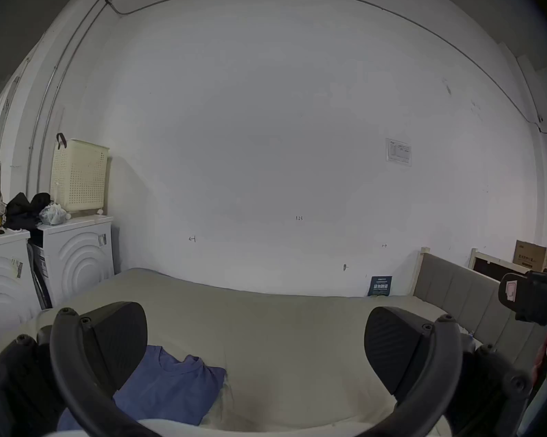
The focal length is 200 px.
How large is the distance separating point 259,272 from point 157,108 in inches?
52.61

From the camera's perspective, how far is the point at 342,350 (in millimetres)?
631

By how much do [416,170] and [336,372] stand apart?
1309mm

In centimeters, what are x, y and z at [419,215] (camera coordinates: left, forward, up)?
(-103.6, 114.2, 1.8)

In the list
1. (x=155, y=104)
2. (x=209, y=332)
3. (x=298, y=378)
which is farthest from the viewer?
(x=155, y=104)

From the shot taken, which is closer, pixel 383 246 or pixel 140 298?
pixel 140 298

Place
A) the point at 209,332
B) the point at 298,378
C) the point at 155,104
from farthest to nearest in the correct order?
the point at 155,104, the point at 209,332, the point at 298,378

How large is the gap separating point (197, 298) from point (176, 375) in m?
0.543

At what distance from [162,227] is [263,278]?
737 millimetres

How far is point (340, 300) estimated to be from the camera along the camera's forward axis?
3.629 feet

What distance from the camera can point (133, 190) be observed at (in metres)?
1.119

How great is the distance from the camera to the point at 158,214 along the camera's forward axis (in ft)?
3.720

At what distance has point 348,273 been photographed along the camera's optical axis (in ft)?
3.851

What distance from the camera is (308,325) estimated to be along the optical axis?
2.665ft

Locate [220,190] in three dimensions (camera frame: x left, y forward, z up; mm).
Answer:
(314, 1120, 166)

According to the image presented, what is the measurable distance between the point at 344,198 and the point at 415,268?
78.6 cm

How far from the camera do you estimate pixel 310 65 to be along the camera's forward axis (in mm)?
1044

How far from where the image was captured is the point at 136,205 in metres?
1.129

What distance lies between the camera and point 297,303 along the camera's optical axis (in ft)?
3.412

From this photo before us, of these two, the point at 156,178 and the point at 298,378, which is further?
the point at 156,178

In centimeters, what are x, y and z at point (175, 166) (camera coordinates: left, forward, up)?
(62.0, 110.6, 33.1)

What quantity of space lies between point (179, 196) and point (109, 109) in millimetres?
1087

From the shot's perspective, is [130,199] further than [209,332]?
Yes
